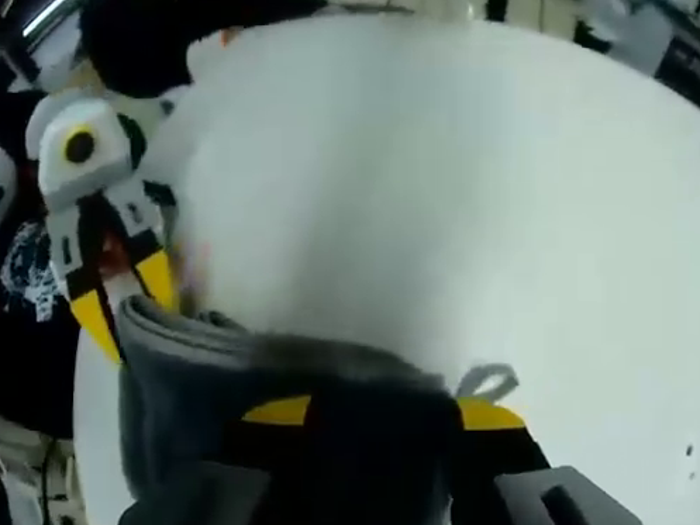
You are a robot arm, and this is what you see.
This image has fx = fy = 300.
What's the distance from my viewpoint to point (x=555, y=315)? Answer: 15.0 cm
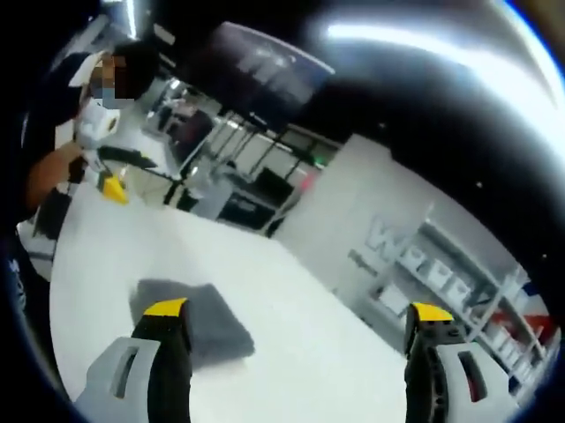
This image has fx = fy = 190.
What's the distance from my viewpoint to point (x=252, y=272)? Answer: 66.3 cm
